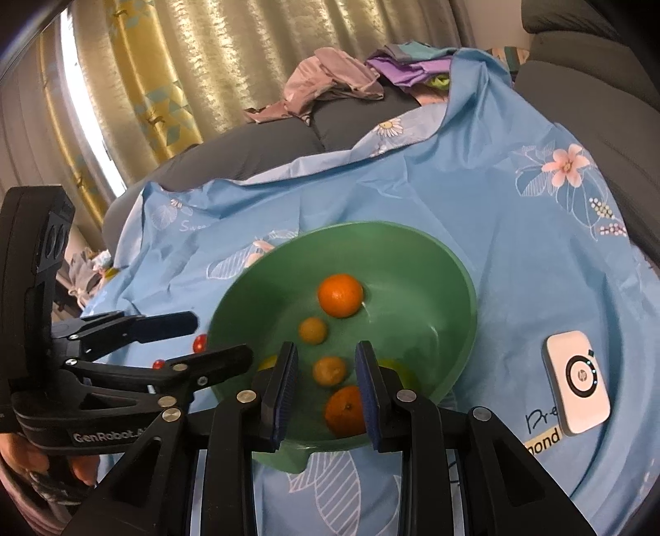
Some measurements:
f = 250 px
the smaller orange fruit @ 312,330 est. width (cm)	2.8
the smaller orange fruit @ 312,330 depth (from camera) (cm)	24.1
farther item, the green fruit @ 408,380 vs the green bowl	green bowl
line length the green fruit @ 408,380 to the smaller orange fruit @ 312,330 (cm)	10.7
